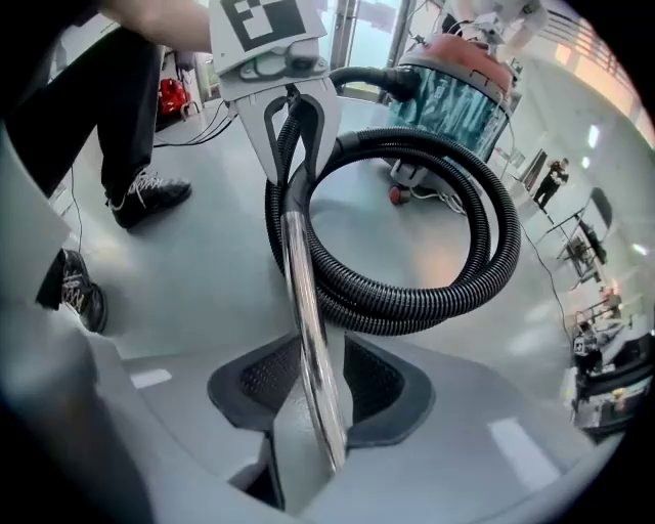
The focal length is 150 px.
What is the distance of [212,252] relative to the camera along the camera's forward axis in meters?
0.25

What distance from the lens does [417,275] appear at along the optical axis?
10.60 inches

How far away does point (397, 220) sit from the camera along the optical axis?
32.6 cm

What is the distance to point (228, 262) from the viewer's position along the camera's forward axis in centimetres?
24.4

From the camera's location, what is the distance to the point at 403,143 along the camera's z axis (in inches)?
9.97

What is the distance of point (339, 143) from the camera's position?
0.26m

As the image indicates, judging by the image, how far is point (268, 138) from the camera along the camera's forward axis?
0.417 feet

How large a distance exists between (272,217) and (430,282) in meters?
0.30

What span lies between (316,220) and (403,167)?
23.6 cm

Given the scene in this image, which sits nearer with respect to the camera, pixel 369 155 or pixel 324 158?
pixel 324 158

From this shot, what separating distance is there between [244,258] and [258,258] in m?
0.03

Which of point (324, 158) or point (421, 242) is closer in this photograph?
point (324, 158)

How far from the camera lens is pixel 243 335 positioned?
196 millimetres

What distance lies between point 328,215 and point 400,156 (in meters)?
0.20

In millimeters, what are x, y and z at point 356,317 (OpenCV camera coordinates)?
(39, 74, 181)

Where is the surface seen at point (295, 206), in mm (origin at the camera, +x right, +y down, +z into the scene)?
(-40, -70, 207)

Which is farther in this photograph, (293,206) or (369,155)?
(369,155)

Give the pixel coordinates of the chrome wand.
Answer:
(304, 307)
